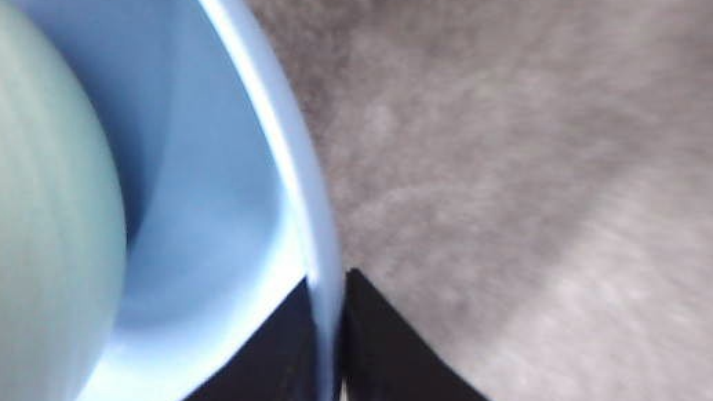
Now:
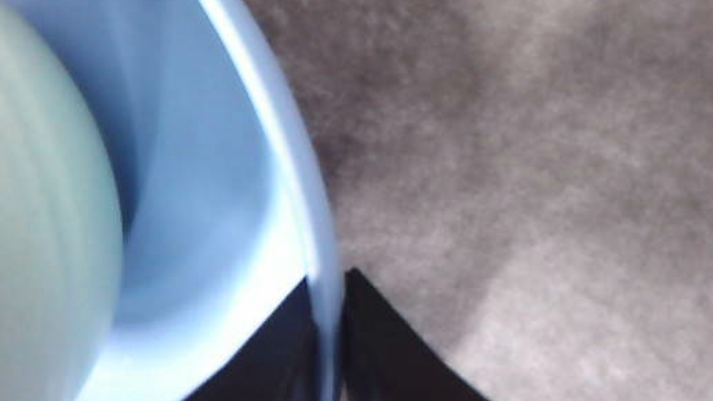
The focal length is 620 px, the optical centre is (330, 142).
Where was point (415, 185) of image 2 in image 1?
[470, 141]
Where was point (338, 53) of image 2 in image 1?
[412, 32]
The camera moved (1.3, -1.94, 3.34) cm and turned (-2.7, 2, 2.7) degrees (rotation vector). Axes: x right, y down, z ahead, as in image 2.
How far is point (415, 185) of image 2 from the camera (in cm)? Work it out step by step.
Match in image 1: (470, 141)
Lens distortion: small
Without the rotation = (470, 141) rotated by (2.7, -2, -2.7) degrees = (447, 106)
Shift in y = 106 − 185 = -79 px
Pixels from centre = 106 − 142 = -36 px
Depth = (focal length × move down − pixels from centre × move ahead) / shift = (620 × (-1.94) − (-36) × 3.34) / (-79) = (-1202.8 − (-120.24)) / (-79) = -1082.56 / (-79) = 13.7 cm
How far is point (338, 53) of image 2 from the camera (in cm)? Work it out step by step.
Match in image 1: (412, 32)
Lens distortion: small
Without the rotation = (412, 32) rotated by (2.7, -2, -2.7) degrees = (385, -1)
Shift in y = -1 − 53 = -54 px
Pixels from centre = -1 − 142 = -143 px
Depth = (focal length × move down − pixels from centre × move ahead) / shift = (620 × (-1.94) − (-143) × 3.34) / (-54) = (-1202.8 − (-477.62)) / (-54) = -725.18 / (-54) = 13.4 cm
